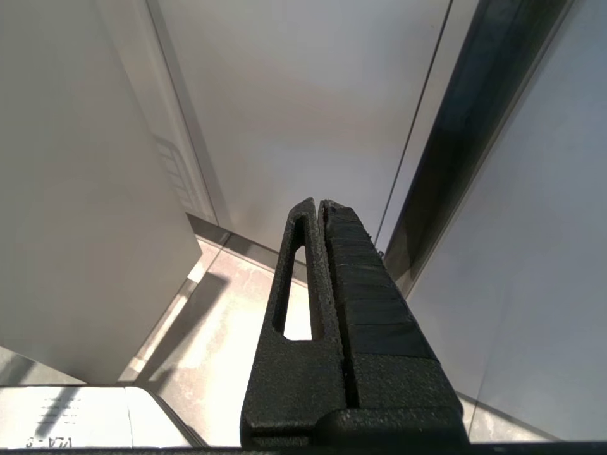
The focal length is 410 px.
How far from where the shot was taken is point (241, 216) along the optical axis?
2.318ft

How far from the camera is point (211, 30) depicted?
405 mm

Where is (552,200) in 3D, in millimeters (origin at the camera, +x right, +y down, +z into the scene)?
(179, -19, 297)

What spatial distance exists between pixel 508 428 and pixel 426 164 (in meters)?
0.495

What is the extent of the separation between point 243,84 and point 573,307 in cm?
39.5

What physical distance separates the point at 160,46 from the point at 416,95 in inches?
11.43

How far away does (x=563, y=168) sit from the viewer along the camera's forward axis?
27.3 cm

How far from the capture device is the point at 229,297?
2.649ft

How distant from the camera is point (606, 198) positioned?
0.275m

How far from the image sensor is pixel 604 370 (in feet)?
1.393

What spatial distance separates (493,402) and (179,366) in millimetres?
540

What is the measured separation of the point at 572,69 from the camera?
0.740 feet

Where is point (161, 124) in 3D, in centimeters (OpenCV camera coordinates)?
(-20.5, -14.9, 57.7)

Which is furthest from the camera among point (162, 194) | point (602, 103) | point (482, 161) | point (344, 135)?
point (162, 194)

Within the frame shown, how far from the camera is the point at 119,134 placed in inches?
18.69

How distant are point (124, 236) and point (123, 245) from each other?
0.59 inches

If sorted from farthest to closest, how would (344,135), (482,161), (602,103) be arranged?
1. (344,135)
2. (482,161)
3. (602,103)

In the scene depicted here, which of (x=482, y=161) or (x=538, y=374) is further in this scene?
(x=538, y=374)

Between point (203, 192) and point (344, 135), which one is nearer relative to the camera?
point (344, 135)

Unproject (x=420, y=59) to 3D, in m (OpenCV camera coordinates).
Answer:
(0.097, -0.141, 0.341)

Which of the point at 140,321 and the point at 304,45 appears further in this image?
the point at 140,321

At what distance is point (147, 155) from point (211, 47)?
0.190 m

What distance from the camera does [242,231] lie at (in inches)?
29.50
